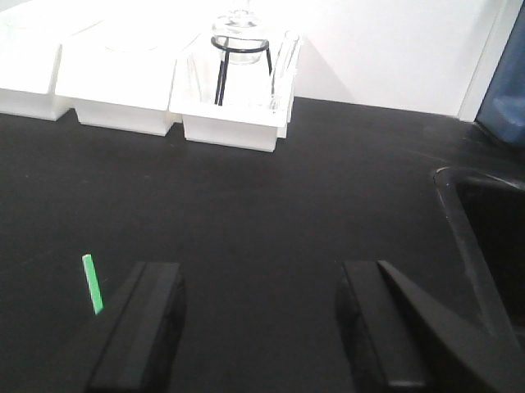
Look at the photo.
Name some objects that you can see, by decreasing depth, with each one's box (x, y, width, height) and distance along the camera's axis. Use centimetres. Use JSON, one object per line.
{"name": "white plastic bin", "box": [0, 0, 101, 120], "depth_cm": 58.4}
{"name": "white plastic bin", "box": [56, 6, 141, 130], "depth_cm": 56.5}
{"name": "black metal tripod stand", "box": [211, 37, 61, 69], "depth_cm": 55.3}
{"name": "clear glass flask", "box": [212, 0, 55, 65], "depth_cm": 53.4}
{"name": "white plastic bin", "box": [170, 34, 130, 118], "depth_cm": 52.4}
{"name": "green strip", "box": [82, 255, 21, 59], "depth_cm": 27.7}

